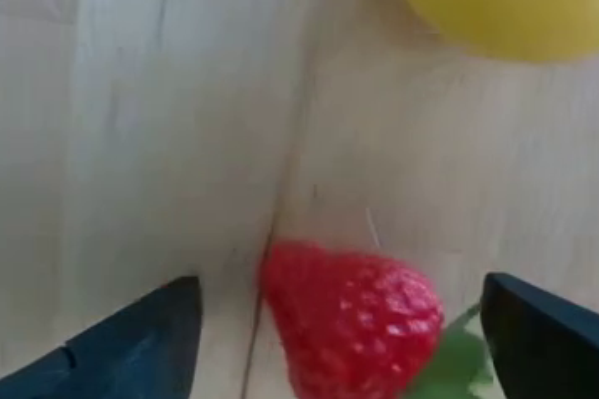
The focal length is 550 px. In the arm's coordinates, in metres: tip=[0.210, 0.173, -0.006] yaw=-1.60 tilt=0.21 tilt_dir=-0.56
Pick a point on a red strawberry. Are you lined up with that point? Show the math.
Red strawberry: at (356, 305)
Where the gripper would land: (354, 305)
Error right in the image ≈ -0.002 m
Error up in the image ≈ 0.005 m
Image right, in the arm's axes = (cos(yaw), sin(yaw)) = (cos(-1.60), sin(-1.60)) = (-0.029, -1.000)
Image up, in the arm's axes = (-sin(yaw), cos(yaw)) = (1.000, -0.029)
Move = error right × image right + error up × image up = -0.002 × (-0.029, -1.000) + 0.005 × (1.000, -0.029) = (0.005, 0.002) m
Goal = tip + move = (0.210, 0.173) + (0.005, 0.002) = (0.215, 0.175) m
Length of the move = √(0.005² + 0.002²) = 0.005 m
Lined up (within 0.02 m)? 0.005 < 0.02, so yes
